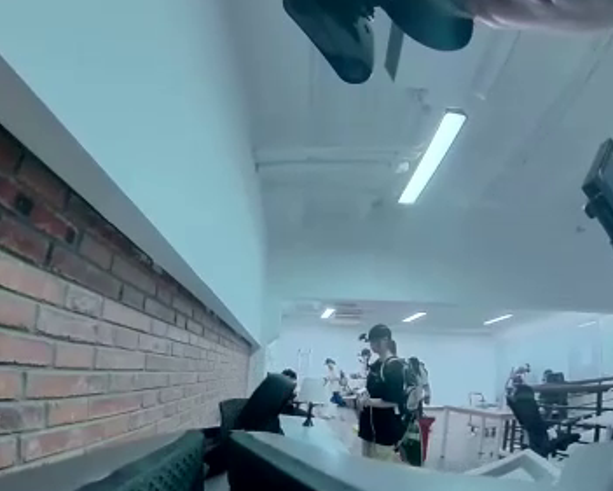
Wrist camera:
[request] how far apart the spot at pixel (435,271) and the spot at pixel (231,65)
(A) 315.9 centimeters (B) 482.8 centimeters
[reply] A
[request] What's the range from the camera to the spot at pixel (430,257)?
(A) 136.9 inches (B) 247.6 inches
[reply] A
